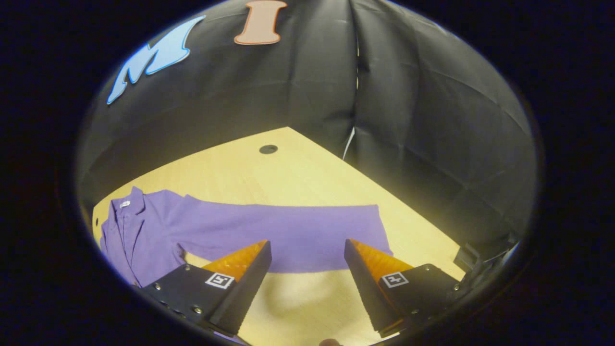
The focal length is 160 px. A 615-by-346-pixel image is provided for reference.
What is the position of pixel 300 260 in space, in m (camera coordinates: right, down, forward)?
(-0.010, 0.127, 0.179)

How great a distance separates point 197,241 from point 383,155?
62.8 centimetres

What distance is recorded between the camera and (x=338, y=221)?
0.238 m

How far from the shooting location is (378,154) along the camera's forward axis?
0.553 metres

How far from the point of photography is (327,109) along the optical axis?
0.543 m

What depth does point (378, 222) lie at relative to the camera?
0.773 feet

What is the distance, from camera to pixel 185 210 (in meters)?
0.220

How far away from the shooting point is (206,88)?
0.305 meters

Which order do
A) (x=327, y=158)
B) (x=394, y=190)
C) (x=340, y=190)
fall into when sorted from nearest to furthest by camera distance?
(x=340, y=190)
(x=327, y=158)
(x=394, y=190)

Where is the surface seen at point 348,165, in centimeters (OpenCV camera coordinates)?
(10.3, -3.3, 37.7)

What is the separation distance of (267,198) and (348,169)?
0.666ft

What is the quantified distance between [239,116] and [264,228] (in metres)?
0.423

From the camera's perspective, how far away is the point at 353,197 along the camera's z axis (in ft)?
0.947

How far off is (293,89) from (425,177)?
1.939ft

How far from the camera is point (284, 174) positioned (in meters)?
0.339

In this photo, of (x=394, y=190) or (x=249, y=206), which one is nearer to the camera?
(x=249, y=206)

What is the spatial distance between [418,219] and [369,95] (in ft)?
1.639

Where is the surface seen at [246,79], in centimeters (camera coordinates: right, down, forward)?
(-19.0, -34.6, 36.2)

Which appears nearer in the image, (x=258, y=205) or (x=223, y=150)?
(x=258, y=205)

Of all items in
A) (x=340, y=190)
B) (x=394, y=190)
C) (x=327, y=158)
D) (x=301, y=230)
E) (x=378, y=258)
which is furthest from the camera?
(x=394, y=190)

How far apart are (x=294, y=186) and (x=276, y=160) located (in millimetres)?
111

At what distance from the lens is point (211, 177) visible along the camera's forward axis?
1.025 ft

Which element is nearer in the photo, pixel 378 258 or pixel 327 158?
pixel 378 258
